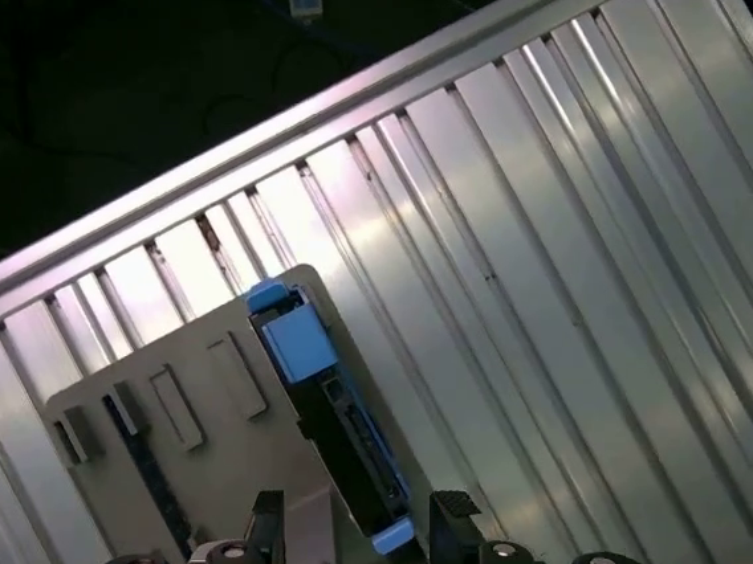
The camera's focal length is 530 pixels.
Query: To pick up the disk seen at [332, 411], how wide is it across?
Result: 0.026 m
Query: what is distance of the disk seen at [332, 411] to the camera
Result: 0.209 m
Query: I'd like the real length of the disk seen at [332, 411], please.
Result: 0.113 m
